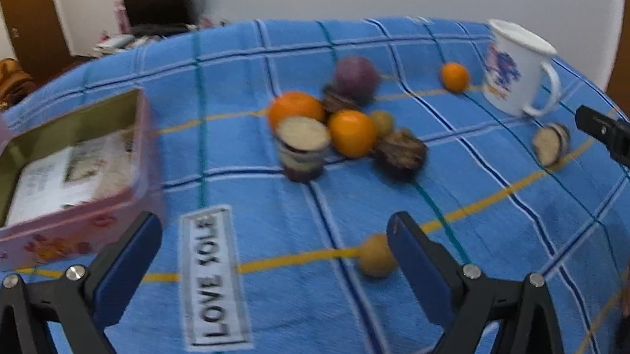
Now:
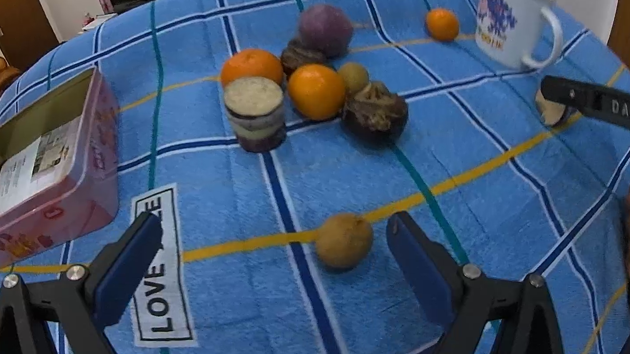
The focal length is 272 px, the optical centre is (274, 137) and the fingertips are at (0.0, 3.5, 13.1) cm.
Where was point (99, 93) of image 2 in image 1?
[144, 113]
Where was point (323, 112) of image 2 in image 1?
[358, 151]
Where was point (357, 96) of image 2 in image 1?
[388, 139]
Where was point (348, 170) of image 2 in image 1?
[378, 200]
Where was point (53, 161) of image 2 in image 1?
[87, 172]
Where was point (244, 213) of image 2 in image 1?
[294, 232]
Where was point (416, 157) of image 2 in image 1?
[433, 191]
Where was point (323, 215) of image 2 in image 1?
[361, 236]
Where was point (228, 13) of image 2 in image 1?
[269, 54]
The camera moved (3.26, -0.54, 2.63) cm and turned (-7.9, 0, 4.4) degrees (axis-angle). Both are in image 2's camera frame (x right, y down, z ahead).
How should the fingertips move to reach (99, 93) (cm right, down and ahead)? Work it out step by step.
Same point in image 1: (144, 113)
Lens distortion: too large to triangulate
Estimated depth ≈ 19.9 cm
Right of the camera ≈ -15.2 cm
Down from the camera ≈ -3.9 cm
Offset = (right, down, depth) − fingertips = (-15.2, -3.9, 19.9) − (0.0, 3.5, 13.1) = (-15.2, -7.4, 6.8) cm
If I closed now, would that point be between the fingertips? no
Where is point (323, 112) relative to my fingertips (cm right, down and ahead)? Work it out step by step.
Same point in image 1: (358, 151)
Lens distortion: too large to triangulate
Estimated depth ≈ 17.6 cm
Right of the camera = (x − centre x) × depth ÷ focal length = (323 − 274) × 17.6 ÷ 272 = 3.2 cm
Down from the camera = (y − centre y) × depth ÷ focal length = (112 − 137) × 17.6 ÷ 272 = -1.6 cm
Offset = (right, down, depth) − fingertips = (3.2, -1.6, 17.6) − (0.0, 3.5, 13.1) = (3.2, -5.1, 4.5) cm
If I closed now, would that point be between the fingertips? no
